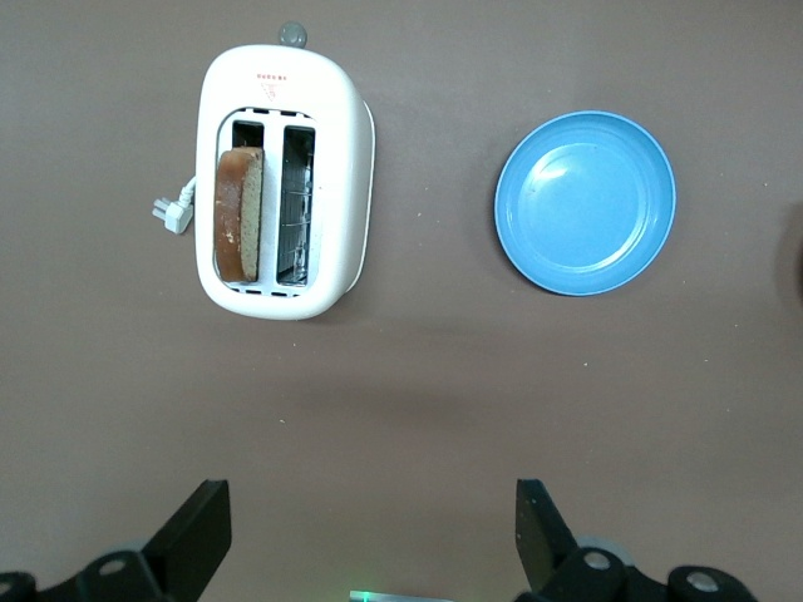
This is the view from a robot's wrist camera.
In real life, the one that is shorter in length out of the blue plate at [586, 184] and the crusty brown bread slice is the crusty brown bread slice.
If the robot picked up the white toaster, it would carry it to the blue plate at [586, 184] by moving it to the right in the frame.
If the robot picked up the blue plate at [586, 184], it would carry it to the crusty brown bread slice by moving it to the left in the frame.
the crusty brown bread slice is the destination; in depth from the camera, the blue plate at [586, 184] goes closer
